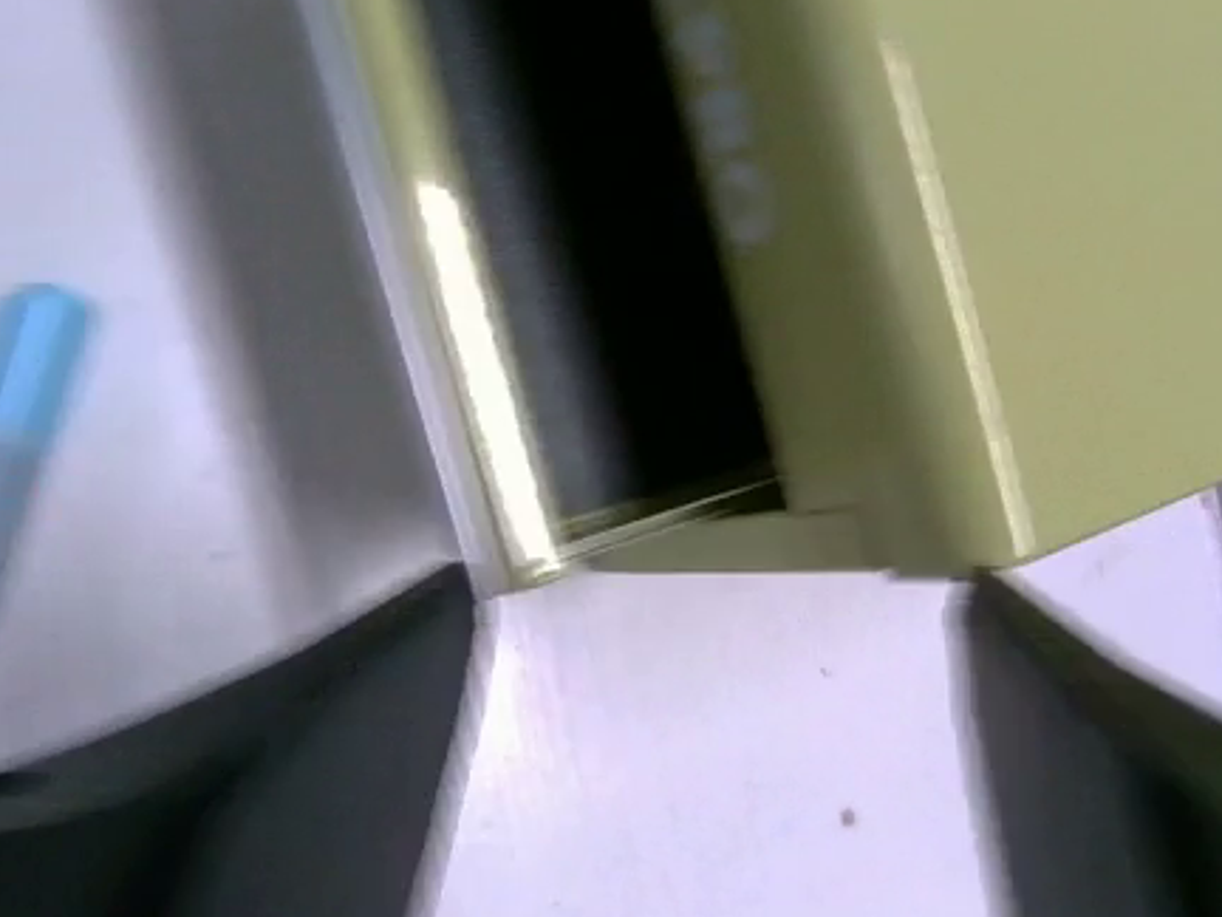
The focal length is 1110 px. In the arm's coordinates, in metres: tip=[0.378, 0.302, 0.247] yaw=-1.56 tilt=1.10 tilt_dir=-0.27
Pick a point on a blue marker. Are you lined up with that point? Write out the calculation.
Blue marker: pixel (43, 324)
Where the gripper would land if it went straight down: (525, 602)
Gap right in the image ~ -0.101 m
Gap up in the image ~ 0.078 m
Image right, in the arm's axes = (cos(yaw), sin(yaw)) = (cos(-1.56), sin(-1.56)) = (0.011, -1.000)
Image up, in the arm's axes = (-sin(yaw), cos(yaw)) = (1.000, 0.011)
Move = gap right * image right + gap up * image up = -0.101 * (0.011, -1.000) + 0.078 * (1.000, 0.011) = (0.077, 0.102) m
Goal = tip + move = (0.378, 0.302) + (0.077, 0.102) = (0.455, 0.404) m
Length of the move = sqrt(0.077**2 + 0.102**2) = 0.128 m
Lined up (within 0.02 m)? 0.128 >= 0.02, so no
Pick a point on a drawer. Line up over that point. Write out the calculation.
Drawer: pixel (855, 168)
Where the gripper would land if it went straight down: (525, 602)
Gap right in the image ~ 0.041 m
Gap up in the image ~ 0.079 m
Image right, in the arm's axes = (cos(yaw), sin(yaw)) = (cos(-1.56), sin(-1.56)) = (0.011, -1.000)
Image up, in the arm's axes = (-sin(yaw), cos(yaw)) = (1.000, 0.011)
Move = gap right * image right + gap up * image up = 0.041 * (0.011, -1.000) + 0.079 * (1.000, 0.011) = (0.079, -0.040) m
Goal = tip + move = (0.378, 0.302) + (0.079, -0.040) = (0.457, 0.262) m
Length of the move = sqrt(0.079**2 + (-0.040)**2) = 0.089 m
Already lined up (within 0.02 m)? 0.089 >= 0.02, so no
